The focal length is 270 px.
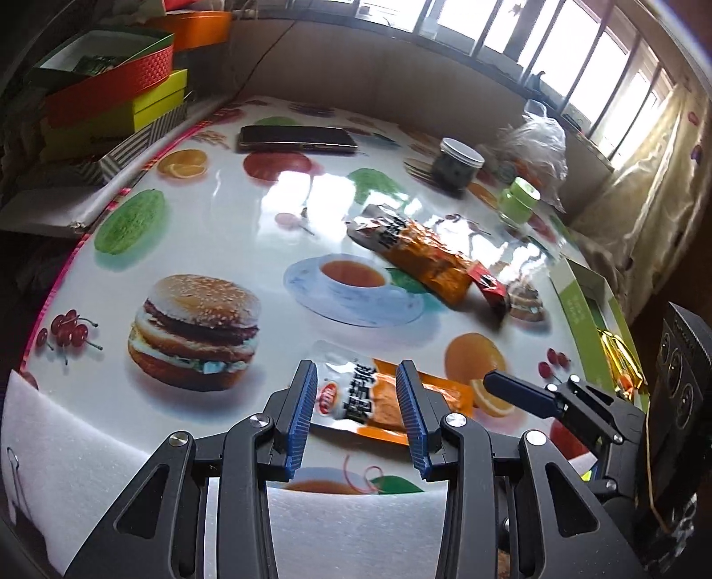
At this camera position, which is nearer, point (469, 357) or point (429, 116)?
point (469, 357)

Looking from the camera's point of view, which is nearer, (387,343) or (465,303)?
(387,343)

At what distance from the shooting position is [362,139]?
389 millimetres

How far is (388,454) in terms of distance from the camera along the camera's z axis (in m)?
0.145

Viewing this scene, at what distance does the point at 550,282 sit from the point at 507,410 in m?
0.222

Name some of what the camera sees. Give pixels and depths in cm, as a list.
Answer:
- green box [583,311]: 24.3 cm
- printed tablecloth [214,214]: 21.6 cm

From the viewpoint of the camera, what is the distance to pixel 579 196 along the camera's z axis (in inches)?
23.08

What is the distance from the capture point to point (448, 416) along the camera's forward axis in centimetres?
7.8

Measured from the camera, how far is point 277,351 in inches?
6.52

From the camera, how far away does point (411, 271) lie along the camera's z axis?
0.764 ft

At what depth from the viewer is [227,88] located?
0.409 m

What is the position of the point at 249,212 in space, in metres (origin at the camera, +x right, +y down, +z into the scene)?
(-0.094, -0.078, 0.227)

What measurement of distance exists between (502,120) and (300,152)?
0.509 meters

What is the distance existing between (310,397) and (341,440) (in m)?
0.063

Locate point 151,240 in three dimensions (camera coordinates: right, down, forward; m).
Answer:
(-0.172, -0.050, 0.182)

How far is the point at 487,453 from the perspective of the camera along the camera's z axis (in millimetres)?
61

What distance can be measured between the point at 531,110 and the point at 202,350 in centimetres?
65.0

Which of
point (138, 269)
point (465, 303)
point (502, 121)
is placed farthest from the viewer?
point (502, 121)
